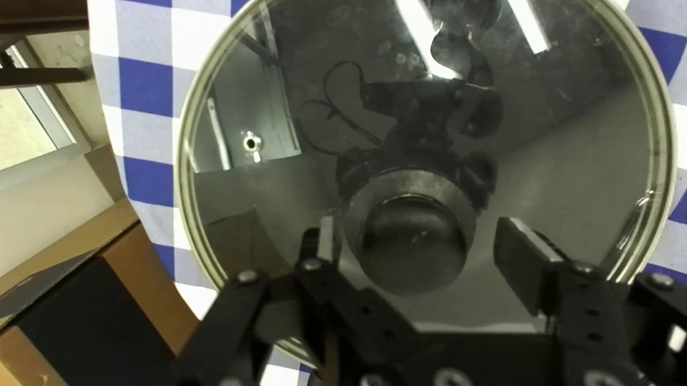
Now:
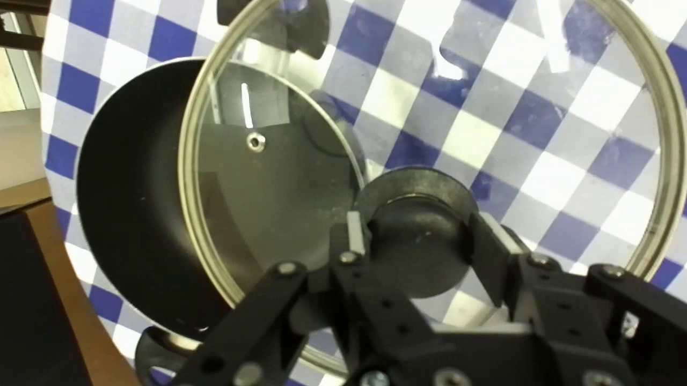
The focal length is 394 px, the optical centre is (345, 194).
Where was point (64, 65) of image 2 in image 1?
[121, 59]
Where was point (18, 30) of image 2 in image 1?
[24, 64]
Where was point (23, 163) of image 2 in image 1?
[74, 205]
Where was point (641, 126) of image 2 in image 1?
out of view
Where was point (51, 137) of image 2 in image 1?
[127, 158]
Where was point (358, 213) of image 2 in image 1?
moved
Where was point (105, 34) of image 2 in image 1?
[164, 0]
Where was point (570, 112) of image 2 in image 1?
out of view
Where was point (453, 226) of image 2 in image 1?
moved
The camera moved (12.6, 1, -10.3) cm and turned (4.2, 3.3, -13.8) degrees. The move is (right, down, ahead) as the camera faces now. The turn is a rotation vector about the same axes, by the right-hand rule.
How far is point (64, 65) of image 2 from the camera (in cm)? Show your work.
In image 1: (121, 59)
Lens distortion: small
Without the rotation = (121, 59) rotated by (-4.2, -3.3, 13.8) degrees = (133, 35)
Parallax in x = 133 - 64 = 69 px
Pixels from centre = 133 - 345 = -212 px
Depth = (focal length * move right - pixels from centre * move ahead) / parallax = (394 * 12.6 - (-212) * (-10.3)) / 69 = (4964.4 - 2183.6) / 69 = 2780.8 / 69 = 40.3 cm
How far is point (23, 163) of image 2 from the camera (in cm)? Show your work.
In image 1: (74, 205)
Lens distortion: small
Without the rotation = (74, 205) rotated by (-4.2, -3.3, 13.8) degrees = (42, 164)
Parallax in x = 42 - 23 = 19 px
Pixels from centre = 42 - 345 = -303 px
Depth = (focal length * move right - pixels from centre * move ahead) / parallax = (394 * 12.6 - (-303) * (-10.3)) / 19 = (4964.4 - 3120.9) / 19 = 1843.5 / 19 = 97.0 cm
